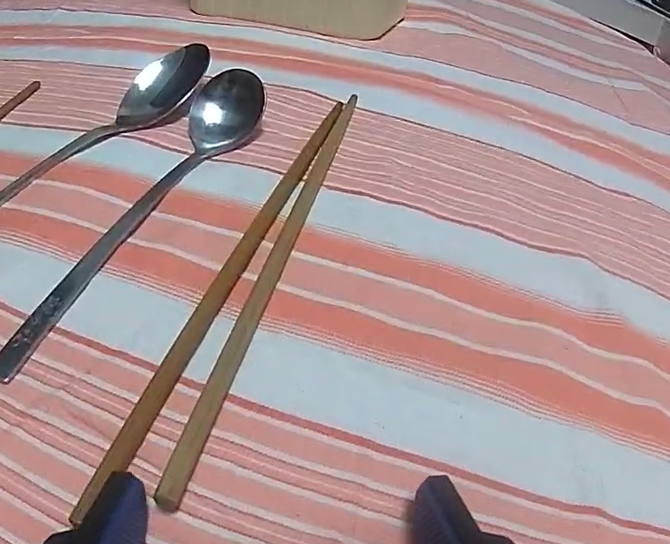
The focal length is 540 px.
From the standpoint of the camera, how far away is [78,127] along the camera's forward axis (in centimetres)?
23.8

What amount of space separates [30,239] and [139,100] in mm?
98

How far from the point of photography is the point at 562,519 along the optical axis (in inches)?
4.80

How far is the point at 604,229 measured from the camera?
228 mm

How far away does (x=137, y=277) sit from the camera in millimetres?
166

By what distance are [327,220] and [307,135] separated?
2.60 inches

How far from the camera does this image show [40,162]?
0.212 metres

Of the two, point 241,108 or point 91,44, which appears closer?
point 241,108

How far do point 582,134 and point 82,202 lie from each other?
27.9cm

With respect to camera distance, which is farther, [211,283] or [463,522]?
[211,283]

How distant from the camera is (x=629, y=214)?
0.242 metres

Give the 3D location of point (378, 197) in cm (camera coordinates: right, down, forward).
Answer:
(1.8, -3.0, 21.7)

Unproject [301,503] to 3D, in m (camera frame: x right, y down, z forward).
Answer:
(-0.007, 0.054, 0.118)

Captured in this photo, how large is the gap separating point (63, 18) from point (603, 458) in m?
0.470

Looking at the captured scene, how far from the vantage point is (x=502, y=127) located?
288 millimetres

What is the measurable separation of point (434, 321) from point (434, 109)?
164 millimetres

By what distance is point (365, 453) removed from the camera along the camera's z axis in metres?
0.131

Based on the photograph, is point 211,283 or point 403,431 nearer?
point 403,431

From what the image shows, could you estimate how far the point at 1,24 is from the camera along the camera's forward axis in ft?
1.237

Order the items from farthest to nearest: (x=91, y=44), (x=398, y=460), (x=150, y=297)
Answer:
(x=91, y=44)
(x=150, y=297)
(x=398, y=460)

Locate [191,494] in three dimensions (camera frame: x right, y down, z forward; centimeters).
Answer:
(-3.3, 5.2, 11.6)

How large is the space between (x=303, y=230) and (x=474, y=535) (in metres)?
0.128

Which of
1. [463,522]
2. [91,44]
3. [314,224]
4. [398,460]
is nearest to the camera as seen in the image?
[463,522]
